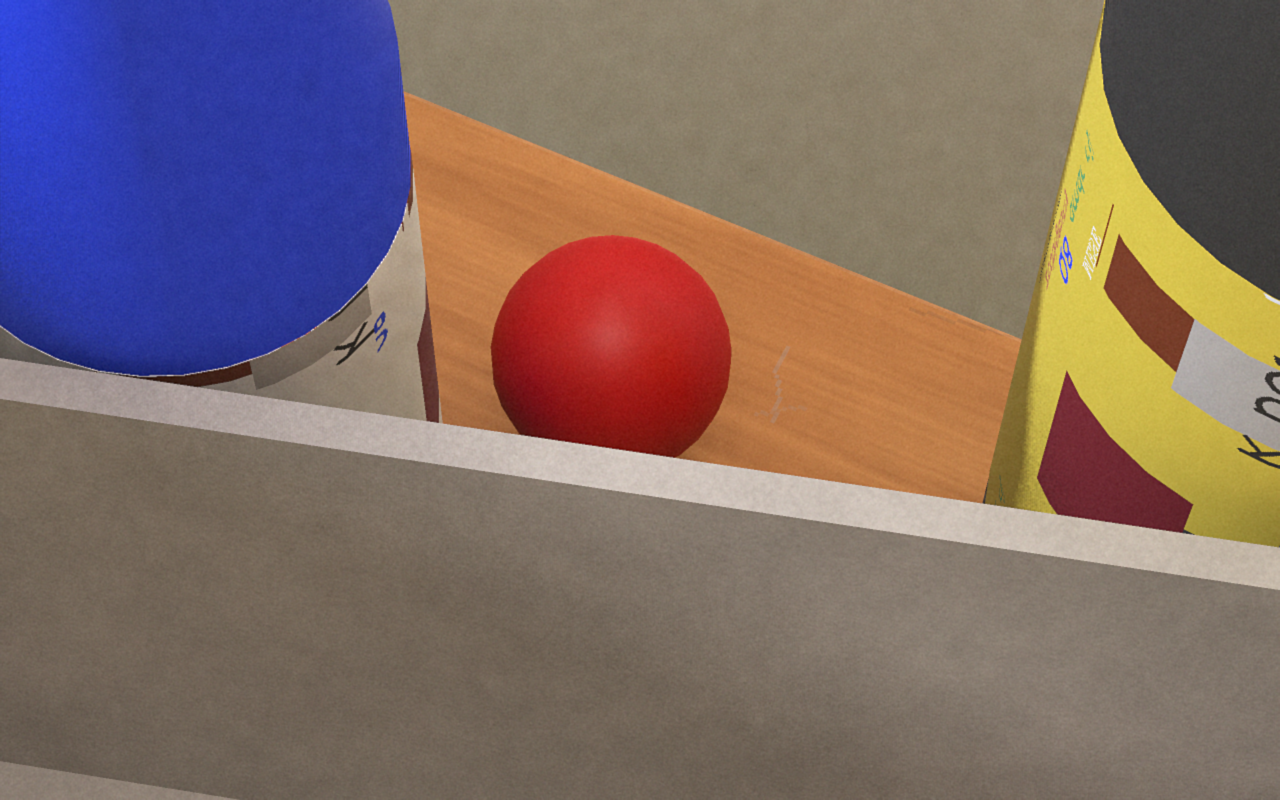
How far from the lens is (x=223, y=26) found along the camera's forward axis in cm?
28.1

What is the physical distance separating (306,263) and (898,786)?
11.5cm

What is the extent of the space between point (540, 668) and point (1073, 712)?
2.77 inches

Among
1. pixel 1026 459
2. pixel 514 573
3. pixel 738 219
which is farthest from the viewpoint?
pixel 738 219

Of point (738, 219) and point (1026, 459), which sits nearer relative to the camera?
point (1026, 459)

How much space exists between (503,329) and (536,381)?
0.012m

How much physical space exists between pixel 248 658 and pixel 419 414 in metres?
0.041

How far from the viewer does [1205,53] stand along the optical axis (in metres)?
0.264

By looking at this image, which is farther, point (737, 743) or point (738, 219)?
point (738, 219)

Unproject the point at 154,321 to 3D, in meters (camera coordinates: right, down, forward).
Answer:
(-0.057, -0.009, 0.305)

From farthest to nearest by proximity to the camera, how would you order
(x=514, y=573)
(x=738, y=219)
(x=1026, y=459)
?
1. (x=738, y=219)
2. (x=1026, y=459)
3. (x=514, y=573)

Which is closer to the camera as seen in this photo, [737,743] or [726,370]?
[737,743]

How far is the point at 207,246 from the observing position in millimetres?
296

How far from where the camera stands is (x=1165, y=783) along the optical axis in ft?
1.131

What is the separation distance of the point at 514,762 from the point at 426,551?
6.3 centimetres

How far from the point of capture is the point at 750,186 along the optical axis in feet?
3.096

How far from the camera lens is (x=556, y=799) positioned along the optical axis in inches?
15.15

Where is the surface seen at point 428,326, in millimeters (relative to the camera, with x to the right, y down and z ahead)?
(-29, -10, 360)

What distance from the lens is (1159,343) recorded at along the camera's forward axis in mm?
302

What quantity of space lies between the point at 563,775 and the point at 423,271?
3.08 inches

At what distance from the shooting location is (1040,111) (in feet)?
2.741

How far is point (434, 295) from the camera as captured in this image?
46.0cm

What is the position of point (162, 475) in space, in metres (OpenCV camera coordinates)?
(-0.058, 0.009, 0.318)
